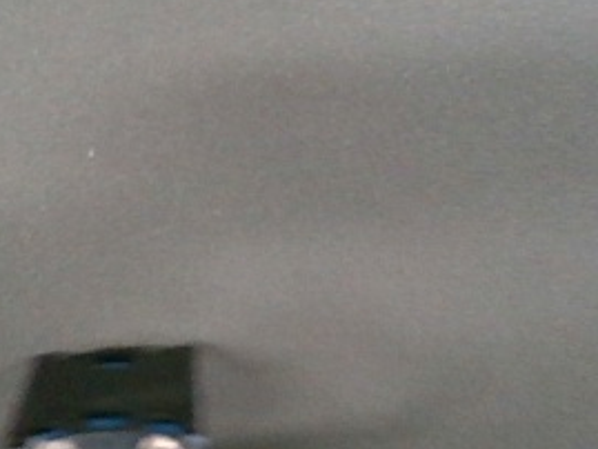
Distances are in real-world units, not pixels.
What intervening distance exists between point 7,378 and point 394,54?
90 millimetres

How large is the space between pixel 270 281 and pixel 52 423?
0.158 feet

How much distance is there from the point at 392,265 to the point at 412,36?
4.1 centimetres

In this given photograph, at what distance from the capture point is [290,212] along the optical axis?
0.506 feet

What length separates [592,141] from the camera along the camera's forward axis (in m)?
0.161

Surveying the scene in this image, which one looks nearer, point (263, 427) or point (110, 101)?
point (110, 101)

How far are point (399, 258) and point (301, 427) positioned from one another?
0.038 m

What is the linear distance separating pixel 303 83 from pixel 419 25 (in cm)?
2.2

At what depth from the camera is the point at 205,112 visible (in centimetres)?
14.7

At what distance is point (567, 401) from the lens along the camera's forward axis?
0.174 meters

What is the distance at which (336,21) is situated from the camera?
147mm

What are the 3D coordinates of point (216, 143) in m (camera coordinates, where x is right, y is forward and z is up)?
(-0.014, 0.149, 0.014)

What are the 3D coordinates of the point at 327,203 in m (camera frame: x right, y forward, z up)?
(0.005, 0.155, 0.004)

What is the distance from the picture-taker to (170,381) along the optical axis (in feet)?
0.459

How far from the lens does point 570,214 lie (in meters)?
0.164

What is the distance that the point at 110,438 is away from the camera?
0.122 m

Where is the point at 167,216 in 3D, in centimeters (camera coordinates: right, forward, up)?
(-2.3, 15.1, 0.1)

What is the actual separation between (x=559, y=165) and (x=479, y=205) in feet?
0.053

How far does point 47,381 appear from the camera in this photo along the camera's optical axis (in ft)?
0.464
